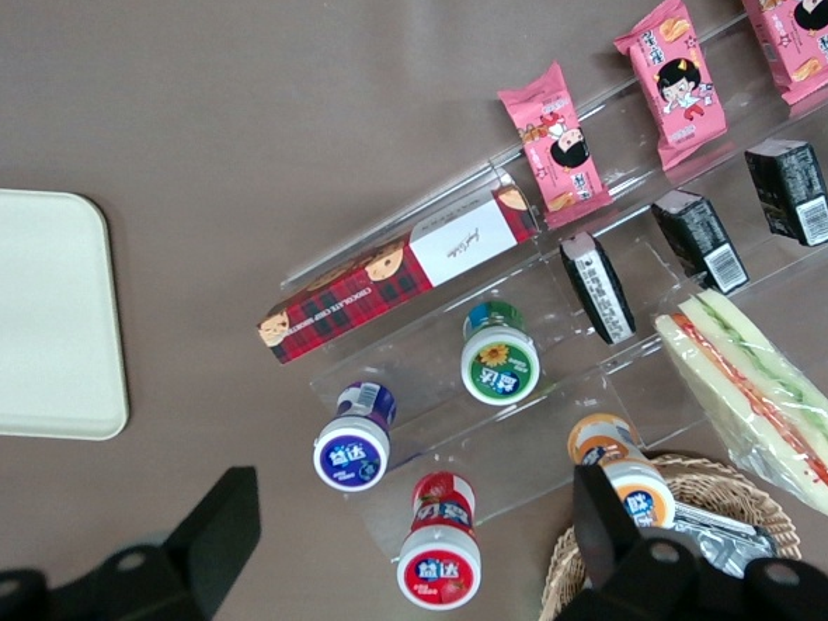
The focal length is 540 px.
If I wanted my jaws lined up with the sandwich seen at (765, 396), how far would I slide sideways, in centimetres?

20.3cm to the right

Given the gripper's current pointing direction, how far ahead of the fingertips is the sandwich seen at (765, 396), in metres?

0.179m

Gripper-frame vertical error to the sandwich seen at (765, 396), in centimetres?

4.0cm down

